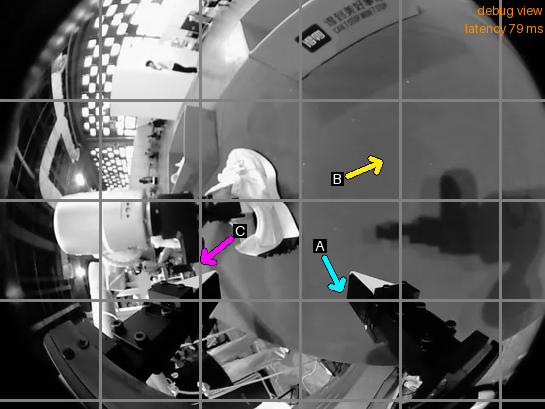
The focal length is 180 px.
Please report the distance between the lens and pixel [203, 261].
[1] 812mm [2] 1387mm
1
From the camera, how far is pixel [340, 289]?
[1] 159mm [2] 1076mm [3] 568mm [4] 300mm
4
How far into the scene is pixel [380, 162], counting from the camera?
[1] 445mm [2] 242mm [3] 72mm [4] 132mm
2
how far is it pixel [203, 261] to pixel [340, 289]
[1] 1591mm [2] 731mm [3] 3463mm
2
